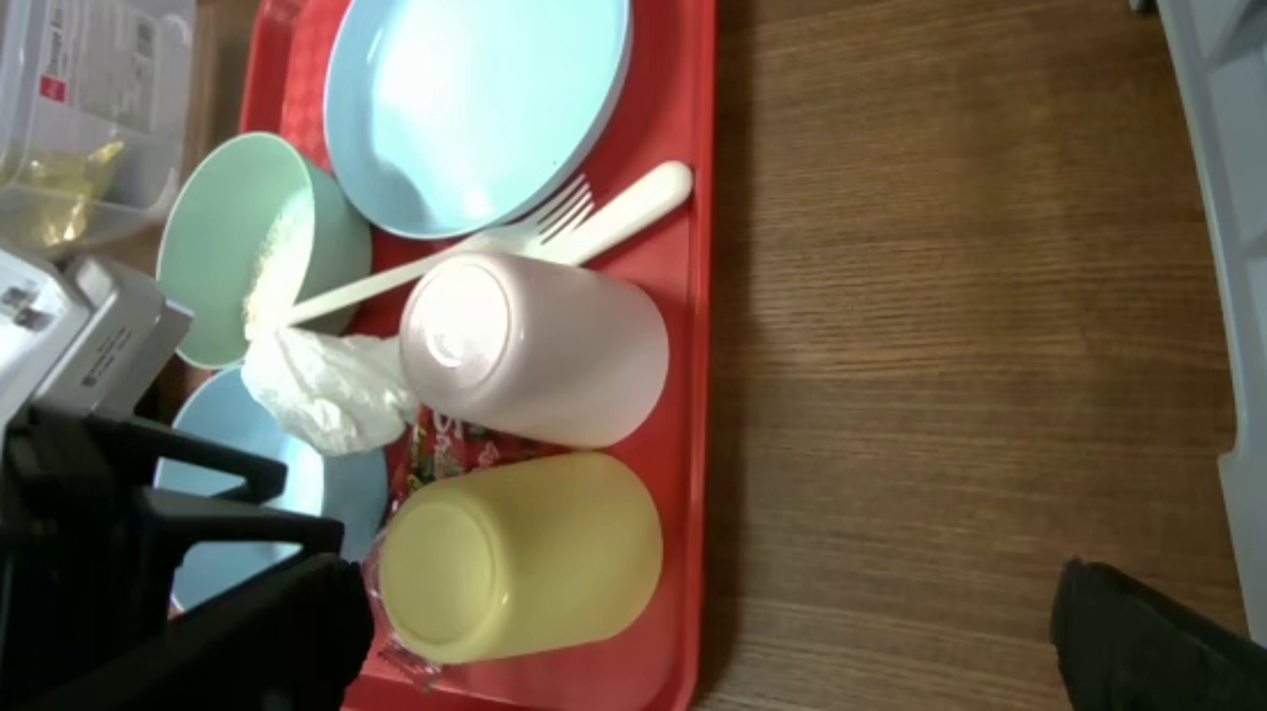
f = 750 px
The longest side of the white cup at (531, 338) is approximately 10 cm.
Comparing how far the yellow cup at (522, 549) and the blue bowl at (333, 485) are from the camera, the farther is the blue bowl.
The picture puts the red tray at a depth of 29 cm.
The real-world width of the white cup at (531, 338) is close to 6 cm.
